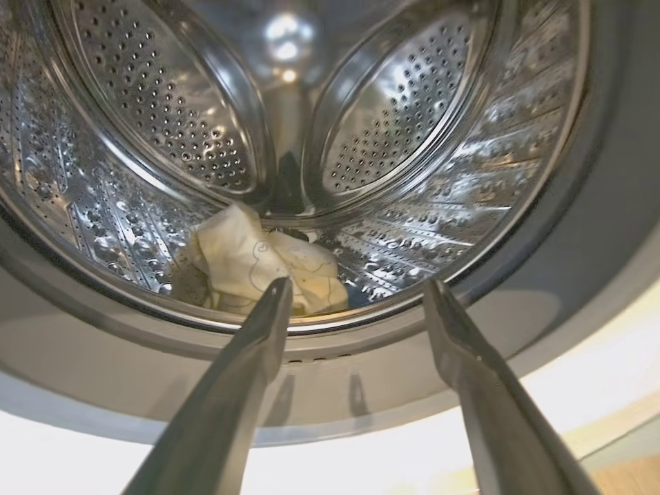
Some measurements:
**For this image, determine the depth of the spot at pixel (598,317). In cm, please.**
~16.0 cm

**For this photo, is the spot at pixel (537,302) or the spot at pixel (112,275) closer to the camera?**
the spot at pixel (537,302)

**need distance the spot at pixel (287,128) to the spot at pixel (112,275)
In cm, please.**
~27.3 cm

